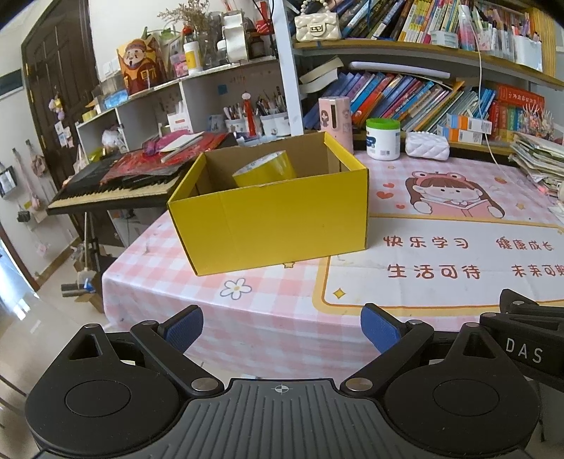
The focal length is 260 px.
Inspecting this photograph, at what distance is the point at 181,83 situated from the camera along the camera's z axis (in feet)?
2.546

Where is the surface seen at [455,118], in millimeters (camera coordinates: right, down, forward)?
(505, -367, 587)

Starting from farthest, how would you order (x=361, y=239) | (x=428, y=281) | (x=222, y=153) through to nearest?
(x=222, y=153) → (x=361, y=239) → (x=428, y=281)

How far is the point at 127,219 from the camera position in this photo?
1274 millimetres

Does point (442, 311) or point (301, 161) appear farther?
point (301, 161)

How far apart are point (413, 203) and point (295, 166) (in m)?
0.233

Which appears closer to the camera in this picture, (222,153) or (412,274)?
(412,274)

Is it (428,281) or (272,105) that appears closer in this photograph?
(428,281)

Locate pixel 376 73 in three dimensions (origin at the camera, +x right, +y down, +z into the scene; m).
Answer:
(0.281, -0.510, 0.636)

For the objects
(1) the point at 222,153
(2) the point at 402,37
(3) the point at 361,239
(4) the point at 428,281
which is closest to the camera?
(4) the point at 428,281

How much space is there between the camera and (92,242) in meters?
1.123

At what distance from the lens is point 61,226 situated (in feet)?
6.123

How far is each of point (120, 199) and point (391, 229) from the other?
735mm

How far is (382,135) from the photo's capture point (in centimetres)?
58.4

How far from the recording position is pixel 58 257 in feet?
6.020

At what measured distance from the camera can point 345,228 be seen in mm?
329

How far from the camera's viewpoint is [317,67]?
655mm

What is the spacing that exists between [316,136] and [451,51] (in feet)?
1.698

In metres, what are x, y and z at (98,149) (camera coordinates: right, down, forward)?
(-1.021, -0.521, 1.121)

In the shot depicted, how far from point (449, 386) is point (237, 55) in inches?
31.02

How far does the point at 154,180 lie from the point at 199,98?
17.66 inches

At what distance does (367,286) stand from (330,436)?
274mm

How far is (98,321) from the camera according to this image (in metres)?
1.264
